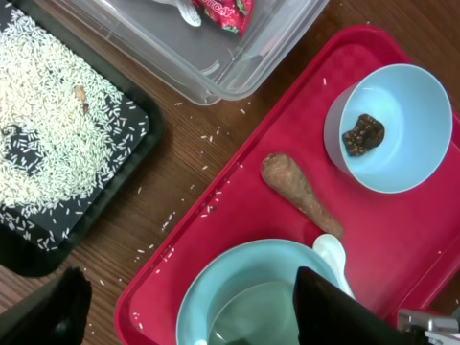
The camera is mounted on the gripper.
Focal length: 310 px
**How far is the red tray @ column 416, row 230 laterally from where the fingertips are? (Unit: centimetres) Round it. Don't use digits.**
Twenty-six centimetres right.

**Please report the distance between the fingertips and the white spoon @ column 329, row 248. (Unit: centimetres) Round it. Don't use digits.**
Twenty-eight centimetres.

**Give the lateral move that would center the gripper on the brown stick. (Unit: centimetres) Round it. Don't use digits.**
Nine centimetres right.

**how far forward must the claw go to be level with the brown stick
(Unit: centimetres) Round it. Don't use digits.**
Nineteen centimetres.

